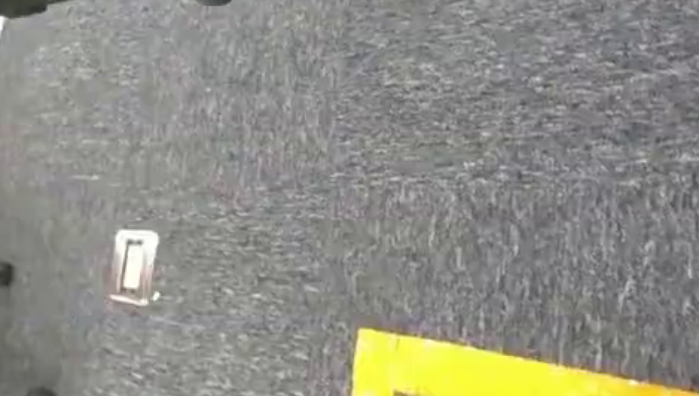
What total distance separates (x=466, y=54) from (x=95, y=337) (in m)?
0.734

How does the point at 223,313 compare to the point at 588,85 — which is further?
the point at 223,313

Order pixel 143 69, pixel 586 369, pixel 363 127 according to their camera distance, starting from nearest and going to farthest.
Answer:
pixel 586 369, pixel 363 127, pixel 143 69

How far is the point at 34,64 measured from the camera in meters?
1.356

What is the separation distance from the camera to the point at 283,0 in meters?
0.875

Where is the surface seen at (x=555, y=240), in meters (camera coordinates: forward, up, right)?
(0.574, -0.037, 0.183)

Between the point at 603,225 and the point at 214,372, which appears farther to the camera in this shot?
the point at 214,372

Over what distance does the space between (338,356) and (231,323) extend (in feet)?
0.597

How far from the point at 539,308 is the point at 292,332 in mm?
304

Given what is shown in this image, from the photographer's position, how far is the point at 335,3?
80.8cm

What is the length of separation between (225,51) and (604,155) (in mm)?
584

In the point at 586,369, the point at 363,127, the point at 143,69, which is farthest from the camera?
the point at 143,69

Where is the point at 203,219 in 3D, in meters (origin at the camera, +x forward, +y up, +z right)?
(0.895, -0.030, -0.207)

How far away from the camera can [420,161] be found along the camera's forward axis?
2.243 ft

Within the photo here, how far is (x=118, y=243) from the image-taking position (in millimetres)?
1021

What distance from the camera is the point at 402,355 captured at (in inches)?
25.78

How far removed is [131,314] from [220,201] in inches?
9.60

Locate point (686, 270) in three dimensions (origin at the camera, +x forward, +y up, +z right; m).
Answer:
(0.501, -0.056, 0.261)

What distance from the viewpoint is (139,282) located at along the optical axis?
0.967 metres

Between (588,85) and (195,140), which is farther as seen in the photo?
(195,140)

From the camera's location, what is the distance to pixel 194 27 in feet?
3.275

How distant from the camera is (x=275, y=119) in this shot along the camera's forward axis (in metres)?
0.840

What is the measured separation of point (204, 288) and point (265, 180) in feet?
0.572
